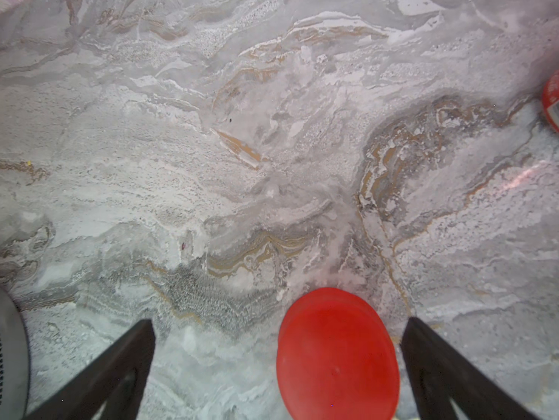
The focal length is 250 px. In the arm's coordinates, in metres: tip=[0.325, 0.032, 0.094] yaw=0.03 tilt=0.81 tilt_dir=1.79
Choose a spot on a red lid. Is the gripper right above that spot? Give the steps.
Red lid: pixel (338, 378)
Spot straight below the gripper: (295, 315)
Error right in the image ~ 0.023 m
Error up in the image ~ -0.028 m
Image right, in the arm's axes = (cos(yaw), sin(yaw)) = (cos(0.03), sin(0.03)) = (1.000, 0.030)
Image up, in the arm's axes = (-sin(yaw), cos(yaw)) = (-0.030, 1.000)
Move = error right * image right + error up * image up = 0.023 * (1.000, 0.030) + (-0.028) * (-0.030, 1.000) = (0.024, -0.027) m
Target = tip + move = (0.325, 0.032) + (0.024, -0.027) = (0.349, 0.005) m
Distance to move = sqrt(0.024**2 + (-0.027)**2) = 0.036 m
Lined up (within 0.02 m)? 0.036 >= 0.02, so no
